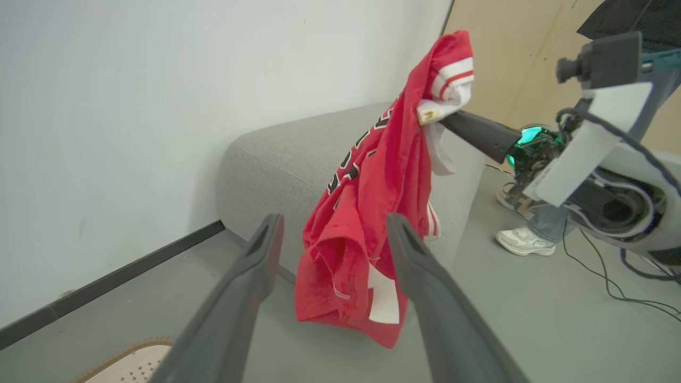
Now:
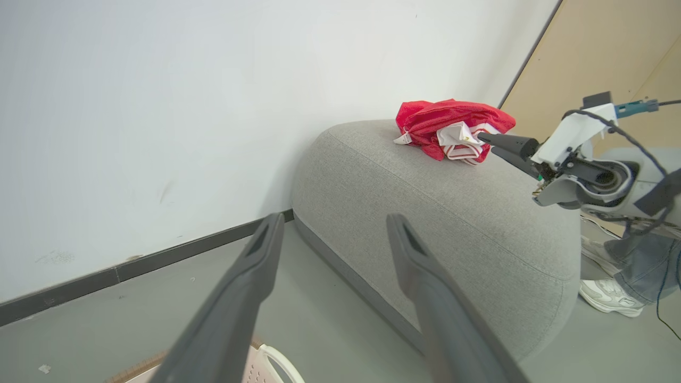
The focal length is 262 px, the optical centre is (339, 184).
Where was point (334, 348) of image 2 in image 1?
[272, 335]
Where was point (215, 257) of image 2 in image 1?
[151, 277]
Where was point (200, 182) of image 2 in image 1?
[115, 212]
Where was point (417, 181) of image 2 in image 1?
[309, 177]
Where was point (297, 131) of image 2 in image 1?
[207, 146]
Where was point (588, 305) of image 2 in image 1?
[508, 251]
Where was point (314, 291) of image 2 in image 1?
hidden
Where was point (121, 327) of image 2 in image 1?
[65, 358]
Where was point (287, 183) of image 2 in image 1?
[211, 195]
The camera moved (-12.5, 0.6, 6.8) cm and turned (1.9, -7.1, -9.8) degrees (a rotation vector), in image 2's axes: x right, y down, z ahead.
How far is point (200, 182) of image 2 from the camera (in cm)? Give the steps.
Match in image 1: (115, 212)
Lens distortion: too large to triangulate
Estimated depth: about 50.0 cm
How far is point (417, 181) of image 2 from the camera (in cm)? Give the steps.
Match in image 1: (309, 177)
Lens distortion: small
Corrected for the turn = (309, 177) rotated by (-1.9, 7.1, 9.8) degrees = (342, 183)
Disparity in x = 342 - 417 = -75 px
Pixels from centre = 342 - 339 = 3 px
Depth = (focal length * move right - pixels from centre * move ahead) / disparity = (262 * (-12.5) - 3 * 6.8) / (-75) = (-3275 - 20.4) / (-75) = -3295.4 / (-75) = 43.9 cm
